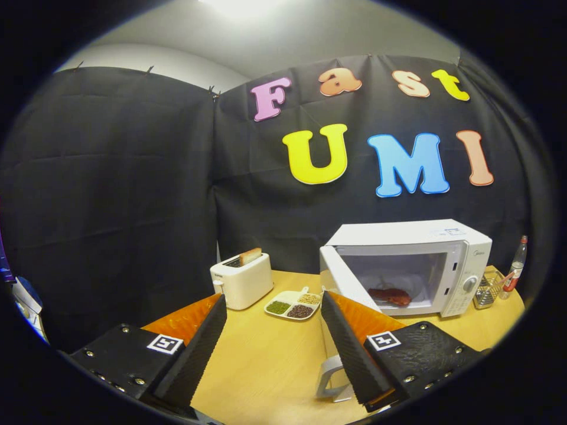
- Say the depth of pixel column 212, row 106.
A. 208.0 cm
B. 52.1 cm
C. 104.1 cm
D. 26.1 cm
- C. 104.1 cm
- Work out how far pixel column 410, row 125 is from the camera's viewpoint.
A. 24.7 cm
B. 15.3 cm
C. 64.6 cm
D. 40.0 cm
- C. 64.6 cm
- Give me the depth of pixel column 300, row 202.
A. 88.9 cm
B. 49.5 cm
- A. 88.9 cm
